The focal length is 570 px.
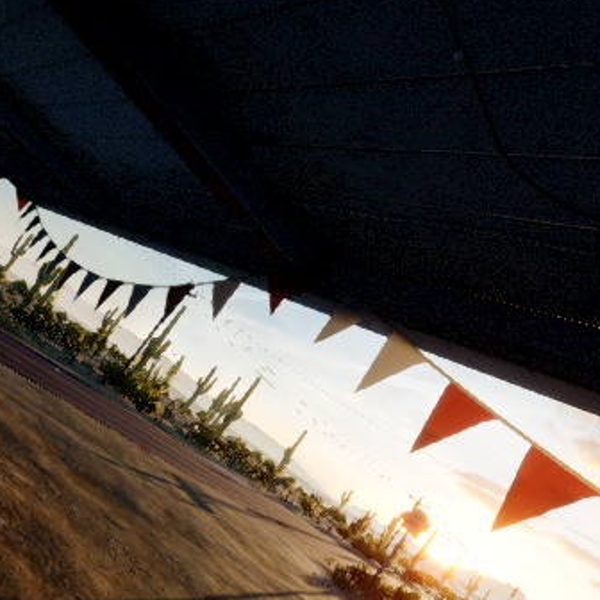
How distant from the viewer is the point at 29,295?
153ft

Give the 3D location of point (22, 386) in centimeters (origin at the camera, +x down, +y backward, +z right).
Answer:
(252, -1548, -811)

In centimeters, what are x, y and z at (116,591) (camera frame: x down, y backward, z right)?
(436, -767, -273)

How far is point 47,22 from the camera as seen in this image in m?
3.55

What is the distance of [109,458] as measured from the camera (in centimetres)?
1487

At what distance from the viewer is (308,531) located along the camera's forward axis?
117 ft

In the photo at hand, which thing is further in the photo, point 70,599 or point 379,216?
point 70,599

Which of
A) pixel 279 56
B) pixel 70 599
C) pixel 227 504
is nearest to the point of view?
pixel 279 56

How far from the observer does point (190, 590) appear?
9.91m

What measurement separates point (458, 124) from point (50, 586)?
7065mm

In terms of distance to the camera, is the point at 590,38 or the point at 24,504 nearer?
the point at 590,38

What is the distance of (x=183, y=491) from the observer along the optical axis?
17923 mm

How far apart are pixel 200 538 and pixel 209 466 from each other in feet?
57.0

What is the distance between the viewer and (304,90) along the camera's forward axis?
8.37ft

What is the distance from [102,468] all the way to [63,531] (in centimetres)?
505

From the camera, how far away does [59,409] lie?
52.8 ft

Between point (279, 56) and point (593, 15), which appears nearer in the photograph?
point (593, 15)

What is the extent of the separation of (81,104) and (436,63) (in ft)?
10.7

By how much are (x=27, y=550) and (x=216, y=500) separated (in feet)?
49.0

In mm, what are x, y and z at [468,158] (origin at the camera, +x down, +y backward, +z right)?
(-487, -2288, 585)

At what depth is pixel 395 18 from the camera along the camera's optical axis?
197 centimetres

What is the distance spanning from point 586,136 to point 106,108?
3.26 metres

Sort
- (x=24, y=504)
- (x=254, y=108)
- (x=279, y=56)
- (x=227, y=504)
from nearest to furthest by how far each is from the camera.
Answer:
(x=279, y=56) → (x=254, y=108) → (x=24, y=504) → (x=227, y=504)
